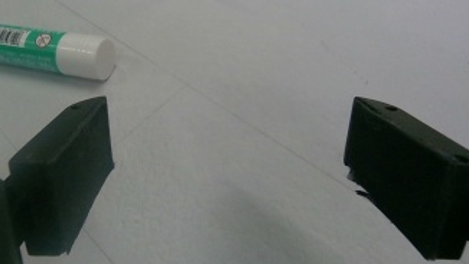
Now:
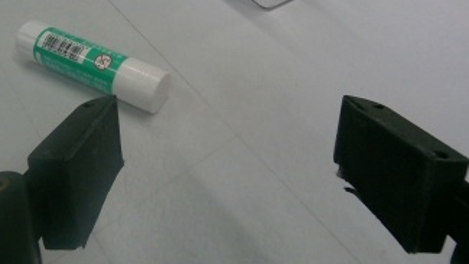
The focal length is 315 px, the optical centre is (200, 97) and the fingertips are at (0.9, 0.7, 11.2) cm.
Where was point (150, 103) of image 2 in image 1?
[95, 69]
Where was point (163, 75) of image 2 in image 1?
[102, 41]
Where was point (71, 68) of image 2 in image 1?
[15, 54]
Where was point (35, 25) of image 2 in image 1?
out of view
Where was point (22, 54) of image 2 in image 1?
out of view
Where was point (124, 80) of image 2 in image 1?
[65, 53]
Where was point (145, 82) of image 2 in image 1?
[85, 50]
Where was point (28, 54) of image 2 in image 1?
out of view
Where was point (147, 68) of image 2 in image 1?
[86, 37]
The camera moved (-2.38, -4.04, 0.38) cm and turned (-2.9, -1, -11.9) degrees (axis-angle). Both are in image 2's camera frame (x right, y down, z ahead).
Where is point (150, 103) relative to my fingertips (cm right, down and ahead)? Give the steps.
Same point in image 1: (95, 69)
Lens distortion: small
Without the rotation = (95, 69) rotated by (2.9, 1, 11.9) degrees = (110, 33)
Disparity in y = 33 - 103 = -70 px
Pixels from centre = 33 - 97 = -64 px
Depth = (focal length * move down - pixels from centre * move ahead) / disparity = (315 * (-4.04) - (-64) * 0.38) / (-70) = (-1272.6 - (-24.32)) / (-70) = -1248.28 / (-70) = 17.8 cm
Right of the camera = (x - centre x) * depth / focal length = (150 - 200) * 17.8 / 315 = -2.8 cm
Down from the camera = (y - centre y) * depth / focal length = (103 - 97) * 17.8 / 315 = 0.3 cm
Offset = (right, down, depth) - fingertips = (-2.8, 0.3, 17.8) - (0.9, 0.7, 11.2) = (-3.7, -0.4, 6.6) cm
Between the fingers? no
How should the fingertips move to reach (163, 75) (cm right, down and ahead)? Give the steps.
Same point in image 1: (102, 41)
Lens distortion: small
Without the rotation = (102, 41) rotated by (2.9, 1, 11.9) degrees = (122, 6)
Disparity in y = 6 - 75 = -69 px
Pixels from centre = 6 - 97 = -91 px
Depth = (focal length * move down - pixels from centre * move ahead) / disparity = (315 * (-4.04) - (-91) * 0.38) / (-69) = (-1272.6 - (-34.58)) / (-69) = -1238.02 / (-69) = 17.9 cm
Right of the camera = (x - centre x) * depth / focal length = (163 - 200) * 17.9 / 315 = -2.1 cm
Down from the camera = (y - centre y) * depth / focal length = (75 - 97) * 17.9 / 315 = -1.3 cm
Offset = (right, down, depth) - fingertips = (-2.1, -1.3, 17.9) - (0.9, 0.7, 11.2) = (-3.0, -2.0, 6.7) cm
Between the fingers? no
